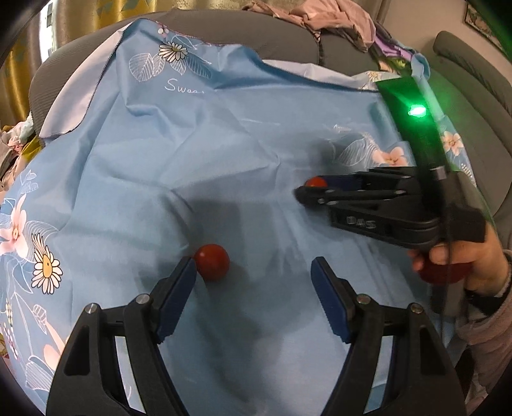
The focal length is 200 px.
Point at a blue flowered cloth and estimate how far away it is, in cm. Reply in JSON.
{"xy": [223, 144], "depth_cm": 19.8}
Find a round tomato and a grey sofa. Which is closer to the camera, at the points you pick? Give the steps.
Round tomato: pixel (212, 261), depth ≈ 13.6 cm
Grey sofa: pixel (288, 42), depth ≈ 35.2 cm
Depths: 13.6 < 35.2
Closer: round tomato
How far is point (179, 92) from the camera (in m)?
0.316
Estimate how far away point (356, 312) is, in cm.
6.6
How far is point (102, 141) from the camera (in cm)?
20.8
